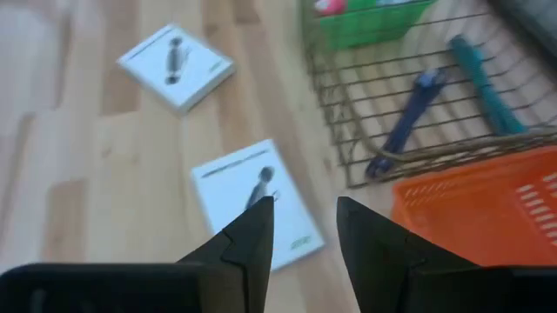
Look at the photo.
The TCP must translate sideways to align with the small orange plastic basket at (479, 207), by 17.6 centimetres right.
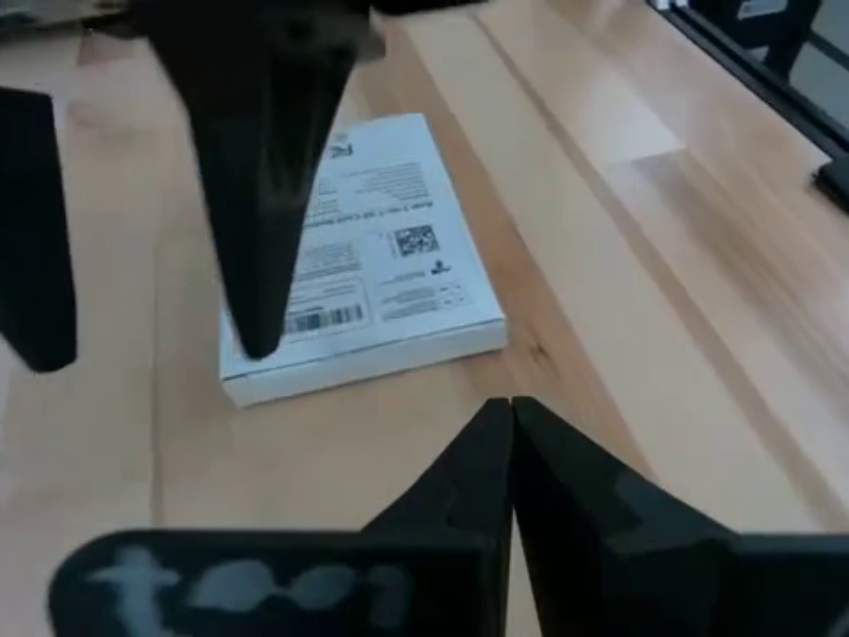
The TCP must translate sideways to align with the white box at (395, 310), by 3.2 centimetres left.
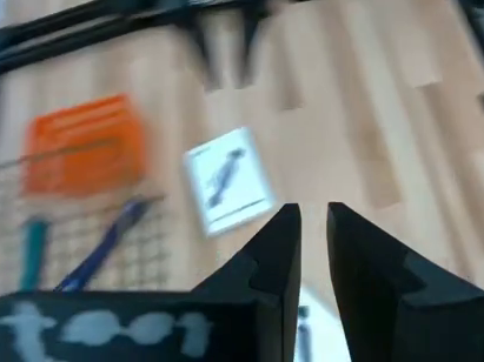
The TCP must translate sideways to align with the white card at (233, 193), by 6.9 centimetres left.
